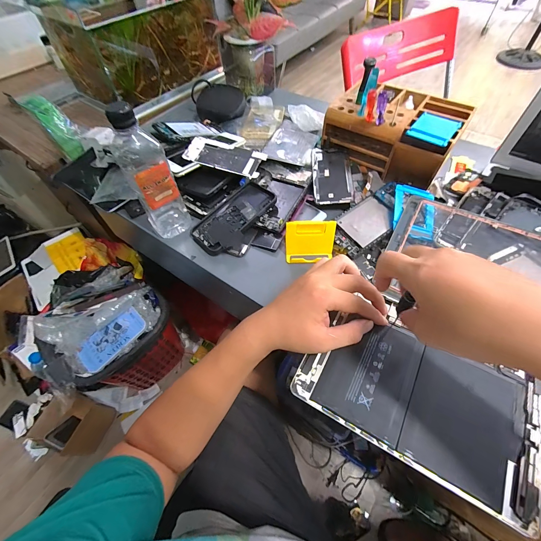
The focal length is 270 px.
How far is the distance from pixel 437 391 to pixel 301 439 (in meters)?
0.754

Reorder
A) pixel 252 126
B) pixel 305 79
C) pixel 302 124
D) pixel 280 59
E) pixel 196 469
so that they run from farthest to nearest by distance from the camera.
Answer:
pixel 305 79 → pixel 280 59 → pixel 252 126 → pixel 302 124 → pixel 196 469

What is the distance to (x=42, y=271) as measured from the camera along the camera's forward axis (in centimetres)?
97.5

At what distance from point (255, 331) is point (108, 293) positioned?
61.9 cm

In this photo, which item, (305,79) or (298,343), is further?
(305,79)

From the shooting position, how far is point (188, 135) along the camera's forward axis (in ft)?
1.700

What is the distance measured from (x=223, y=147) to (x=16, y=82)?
0.722m

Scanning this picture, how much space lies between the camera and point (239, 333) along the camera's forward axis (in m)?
0.336

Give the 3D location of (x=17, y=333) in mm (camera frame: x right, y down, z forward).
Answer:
(-832, 209, 895)

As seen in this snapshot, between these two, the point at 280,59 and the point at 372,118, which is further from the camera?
the point at 280,59

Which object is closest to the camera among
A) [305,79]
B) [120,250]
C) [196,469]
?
[196,469]

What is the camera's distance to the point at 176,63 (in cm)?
69.1

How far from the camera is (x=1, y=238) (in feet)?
3.831

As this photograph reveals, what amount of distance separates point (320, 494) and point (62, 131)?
1118mm

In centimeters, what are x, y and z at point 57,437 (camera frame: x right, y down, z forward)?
(-68.0, 53.3, 86.9)

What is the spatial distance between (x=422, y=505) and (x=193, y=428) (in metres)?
0.849

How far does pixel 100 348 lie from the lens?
2.371 ft

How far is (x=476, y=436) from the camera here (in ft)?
0.899

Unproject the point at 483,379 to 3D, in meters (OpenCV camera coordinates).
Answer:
(0.233, 0.120, 0.298)

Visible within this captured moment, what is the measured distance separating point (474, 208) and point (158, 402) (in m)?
0.552

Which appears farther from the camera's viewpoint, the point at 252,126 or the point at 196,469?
the point at 252,126

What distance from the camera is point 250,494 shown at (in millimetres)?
417

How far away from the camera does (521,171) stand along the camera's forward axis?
0.484 metres
